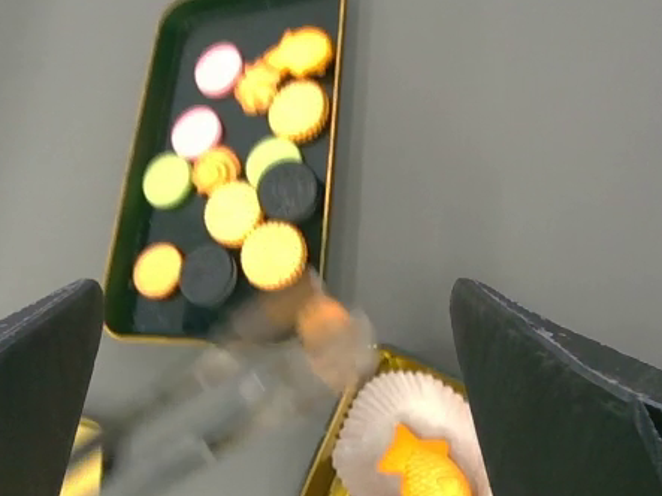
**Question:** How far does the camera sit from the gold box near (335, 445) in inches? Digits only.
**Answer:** 13.4

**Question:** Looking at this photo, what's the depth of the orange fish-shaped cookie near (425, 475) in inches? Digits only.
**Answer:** 12.8

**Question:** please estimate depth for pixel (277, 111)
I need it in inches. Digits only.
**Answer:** 17.5

